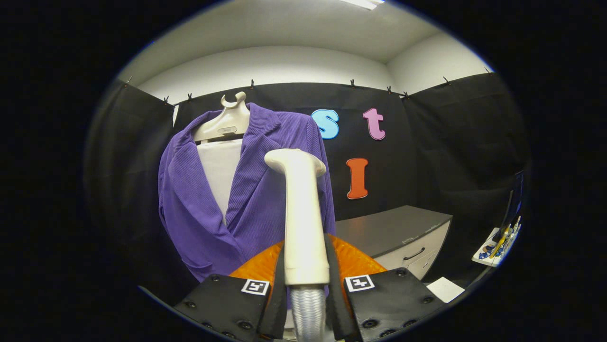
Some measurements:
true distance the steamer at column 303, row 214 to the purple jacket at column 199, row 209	26.7 cm
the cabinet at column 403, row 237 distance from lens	41.4 cm
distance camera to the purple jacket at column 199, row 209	26.2 cm
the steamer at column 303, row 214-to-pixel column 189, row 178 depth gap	15.1 cm
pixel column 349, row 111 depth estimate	107.3 cm
